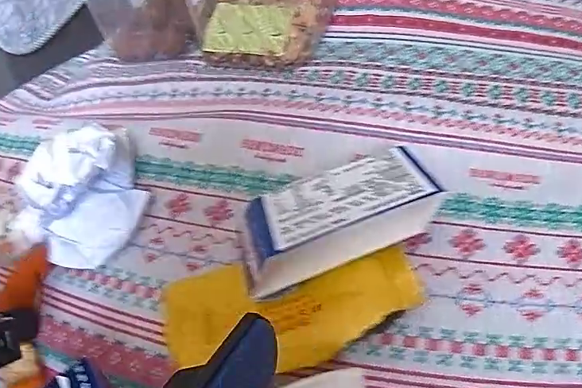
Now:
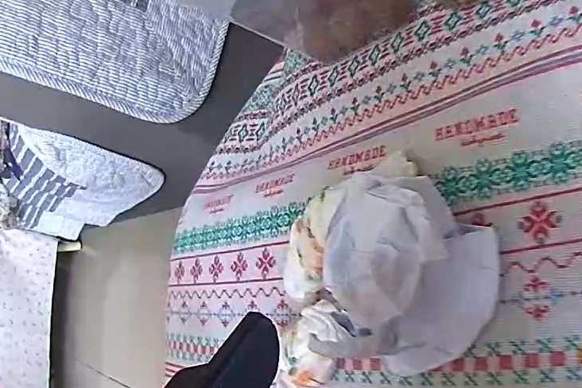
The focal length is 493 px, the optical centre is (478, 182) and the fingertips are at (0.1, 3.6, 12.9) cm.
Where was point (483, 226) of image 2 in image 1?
[143, 191]
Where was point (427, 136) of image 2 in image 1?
[146, 130]
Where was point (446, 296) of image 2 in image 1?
[99, 223]
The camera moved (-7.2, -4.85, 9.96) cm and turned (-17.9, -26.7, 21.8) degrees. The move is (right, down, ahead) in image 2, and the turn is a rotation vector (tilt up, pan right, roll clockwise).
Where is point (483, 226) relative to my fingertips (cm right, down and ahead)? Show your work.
Same point in image 1: (143, 191)
Lens distortion: too large to triangulate
Depth ~ 19.7 cm
Right of the camera = (x - centre x) * depth / focal length = (483 - 478) * 19.7 / 493 = 0.2 cm
Down from the camera = (y - centre y) * depth / focal length = (226 - 182) * 19.7 / 493 = 1.8 cm
From the fingertips = (right, down, depth) - fingertips = (0.2, 1.8, 19.7) - (0.1, 3.6, 12.9) = (0.1, -1.8, 6.8) cm
If I closed now, would that point be between the fingertips? no
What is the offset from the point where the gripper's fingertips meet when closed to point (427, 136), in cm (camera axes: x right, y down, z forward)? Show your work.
Same point in image 1: (146, 130)
Lens distortion: too large to triangulate
Depth ~ 24.0 cm
Right of the camera = (x - centre x) * depth / focal length = (427 - 478) * 24.0 / 493 = -2.5 cm
Down from the camera = (y - centre y) * depth / focal length = (136 - 182) * 24.0 / 493 = -2.2 cm
From the fingertips = (right, down, depth) - fingertips = (-2.5, -2.2, 24.0) - (0.1, 3.6, 12.9) = (-2.6, -5.8, 11.1) cm
If I closed now, would that point be between the fingertips? no
